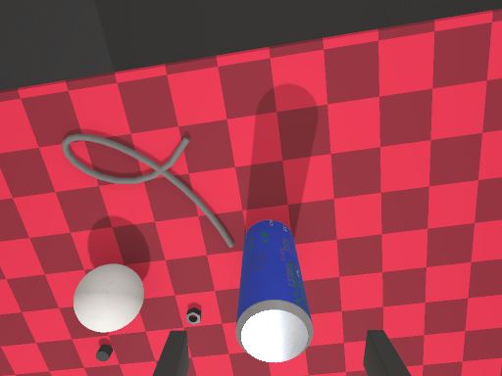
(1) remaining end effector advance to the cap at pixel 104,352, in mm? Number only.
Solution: 199
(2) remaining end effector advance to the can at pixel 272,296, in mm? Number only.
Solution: 75
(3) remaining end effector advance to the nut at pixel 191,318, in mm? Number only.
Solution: 203
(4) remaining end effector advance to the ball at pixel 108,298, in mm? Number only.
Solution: 147
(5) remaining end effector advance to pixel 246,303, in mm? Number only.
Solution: 78
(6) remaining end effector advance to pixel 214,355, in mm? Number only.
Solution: 208
